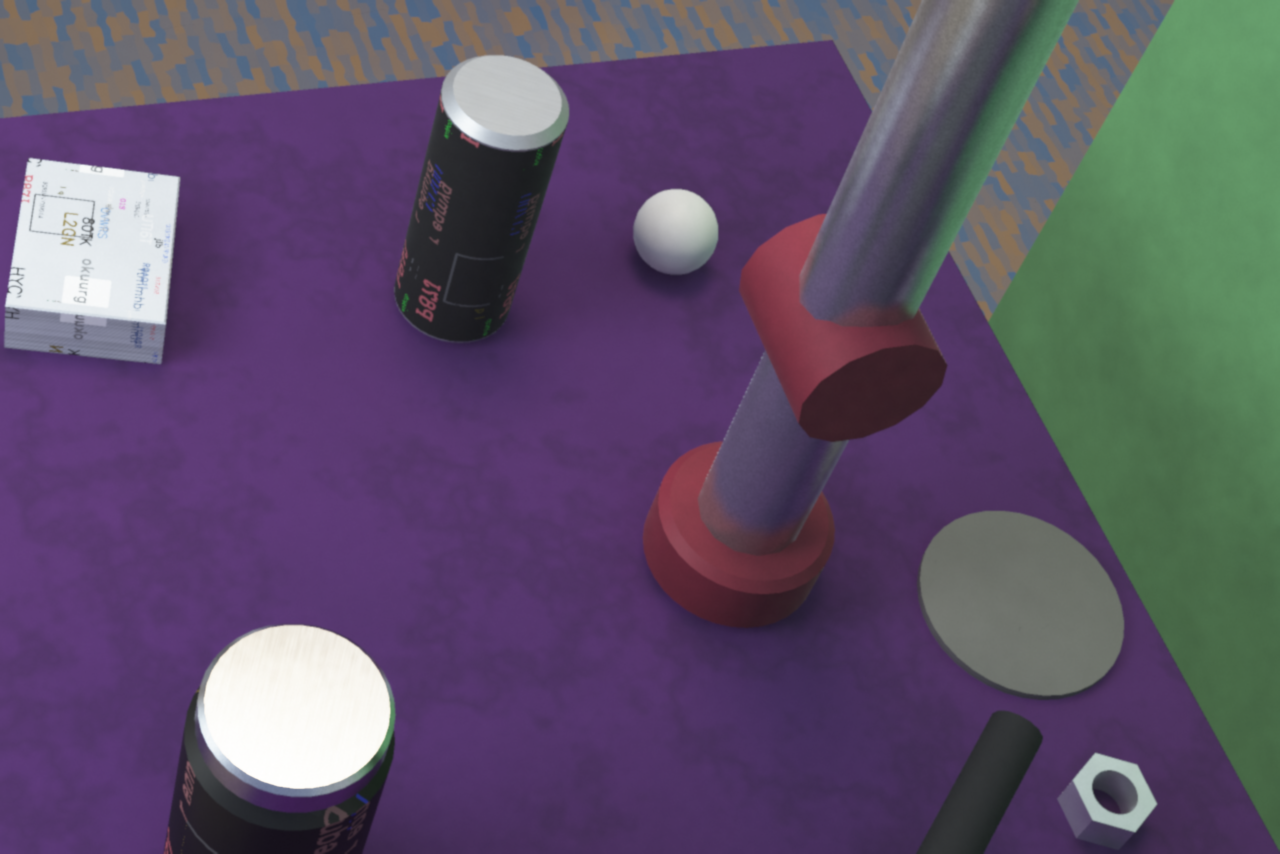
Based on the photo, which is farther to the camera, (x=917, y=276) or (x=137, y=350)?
(x=137, y=350)

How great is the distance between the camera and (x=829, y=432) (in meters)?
0.83

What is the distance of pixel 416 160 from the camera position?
3.441 ft

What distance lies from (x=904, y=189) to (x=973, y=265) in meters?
1.35

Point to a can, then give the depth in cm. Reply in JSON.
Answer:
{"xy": [479, 196], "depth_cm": 90.8}

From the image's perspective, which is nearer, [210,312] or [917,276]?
[917,276]

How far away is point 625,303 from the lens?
102.7cm

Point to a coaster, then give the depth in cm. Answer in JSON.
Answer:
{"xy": [1020, 605], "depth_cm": 97.3}

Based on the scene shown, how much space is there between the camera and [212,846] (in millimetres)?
718

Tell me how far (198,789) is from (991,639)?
0.39m

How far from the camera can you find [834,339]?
798 millimetres

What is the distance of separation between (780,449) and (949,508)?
168 millimetres

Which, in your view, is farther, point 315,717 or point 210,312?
point 210,312

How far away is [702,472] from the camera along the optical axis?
0.93 metres

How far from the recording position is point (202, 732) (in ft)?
2.26

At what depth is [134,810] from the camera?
2.691ft

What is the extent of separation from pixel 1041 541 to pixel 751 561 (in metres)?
0.16

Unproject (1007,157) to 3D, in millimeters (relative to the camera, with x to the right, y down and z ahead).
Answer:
(361, -265, 2169)

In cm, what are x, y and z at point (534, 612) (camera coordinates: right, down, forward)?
(-4.4, 7.7, 91.4)
